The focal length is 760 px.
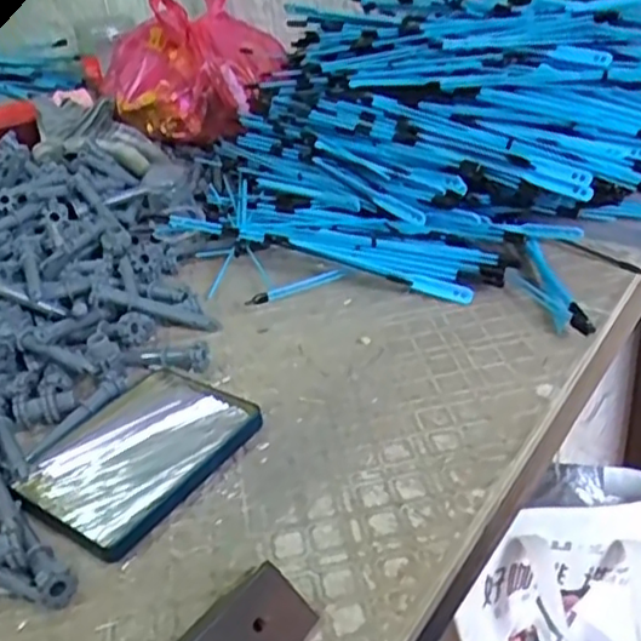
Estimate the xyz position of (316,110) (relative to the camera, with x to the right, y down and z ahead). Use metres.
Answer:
(-0.003, -0.186, 0.666)

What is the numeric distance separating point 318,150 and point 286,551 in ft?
1.267

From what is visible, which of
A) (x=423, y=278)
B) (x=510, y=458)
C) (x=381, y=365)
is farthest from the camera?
(x=423, y=278)

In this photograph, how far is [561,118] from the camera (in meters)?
0.609

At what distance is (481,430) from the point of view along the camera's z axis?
0.444 metres

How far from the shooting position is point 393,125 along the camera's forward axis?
0.632 metres

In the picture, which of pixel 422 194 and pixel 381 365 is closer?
pixel 381 365

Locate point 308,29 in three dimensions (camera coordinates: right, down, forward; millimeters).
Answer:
(-12, -288, 739)

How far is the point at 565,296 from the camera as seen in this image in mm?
525

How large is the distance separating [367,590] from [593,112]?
425 mm

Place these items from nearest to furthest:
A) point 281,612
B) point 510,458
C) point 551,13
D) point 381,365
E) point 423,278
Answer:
point 281,612, point 510,458, point 381,365, point 423,278, point 551,13

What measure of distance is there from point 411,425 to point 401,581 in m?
0.110

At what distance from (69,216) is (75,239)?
0.123 feet

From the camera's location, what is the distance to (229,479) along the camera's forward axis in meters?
0.437

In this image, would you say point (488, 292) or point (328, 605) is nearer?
point (328, 605)

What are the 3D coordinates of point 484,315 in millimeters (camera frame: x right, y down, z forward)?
(117, -4, 543)

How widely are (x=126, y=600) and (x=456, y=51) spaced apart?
1.675 feet

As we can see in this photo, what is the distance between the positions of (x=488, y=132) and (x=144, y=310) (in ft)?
1.003

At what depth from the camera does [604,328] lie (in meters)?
0.507

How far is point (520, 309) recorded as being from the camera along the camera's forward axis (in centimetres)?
54.9

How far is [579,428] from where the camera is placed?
955 millimetres

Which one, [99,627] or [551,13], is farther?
[551,13]

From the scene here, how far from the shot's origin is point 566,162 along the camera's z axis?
567 millimetres
